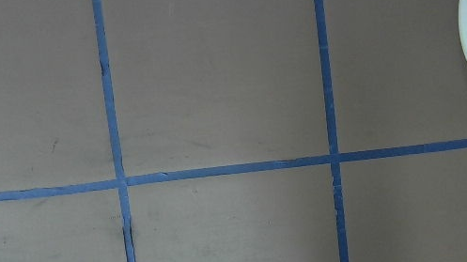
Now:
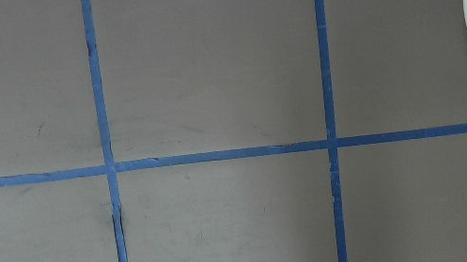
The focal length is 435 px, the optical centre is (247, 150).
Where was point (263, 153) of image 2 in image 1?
[268, 168]
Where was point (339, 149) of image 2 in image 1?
[341, 164]
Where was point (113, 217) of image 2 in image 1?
[123, 229]
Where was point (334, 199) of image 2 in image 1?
[337, 212]
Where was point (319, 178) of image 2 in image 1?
[322, 192]
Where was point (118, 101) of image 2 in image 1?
[130, 118]
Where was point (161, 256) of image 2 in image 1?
out of view
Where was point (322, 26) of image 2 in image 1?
[324, 47]
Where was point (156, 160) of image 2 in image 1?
[165, 174]
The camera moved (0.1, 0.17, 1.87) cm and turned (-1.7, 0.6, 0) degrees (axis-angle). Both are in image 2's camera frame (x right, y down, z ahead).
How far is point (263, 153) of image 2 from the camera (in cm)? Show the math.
In image 1: (268, 168)
Lens distortion: small
With the camera's turn undone = (268, 168) rotated by (1.7, -0.6, 0) degrees = (263, 155)
Shift in y = 155 - 153 = 2 px, too small to triangulate
Depth by eye ≈ 46.2 cm
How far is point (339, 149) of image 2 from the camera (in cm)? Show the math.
In image 1: (341, 164)
Lens distortion: small
With the camera's turn undone = (341, 164) rotated by (1.7, -0.6, 0) degrees = (336, 151)
Shift in x = 336 - 339 = -3 px, too small to triangulate
Depth by eye ≈ 45.9 cm
